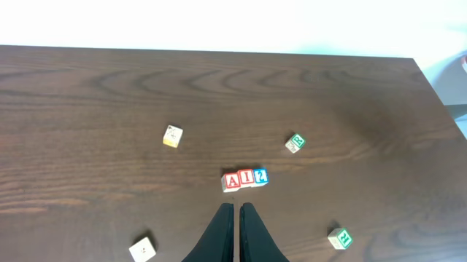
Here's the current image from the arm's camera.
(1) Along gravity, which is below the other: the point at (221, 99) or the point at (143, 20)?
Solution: the point at (221, 99)
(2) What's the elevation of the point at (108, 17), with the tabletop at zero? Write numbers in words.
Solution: seven centimetres
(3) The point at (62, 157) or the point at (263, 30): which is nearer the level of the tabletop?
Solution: the point at (62, 157)
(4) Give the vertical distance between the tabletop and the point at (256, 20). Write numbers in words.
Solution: nine centimetres
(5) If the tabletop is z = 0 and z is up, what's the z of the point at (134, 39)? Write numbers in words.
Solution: two centimetres
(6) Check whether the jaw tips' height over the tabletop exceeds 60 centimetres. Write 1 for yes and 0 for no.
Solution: 0
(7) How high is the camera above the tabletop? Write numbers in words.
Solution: forty-seven centimetres
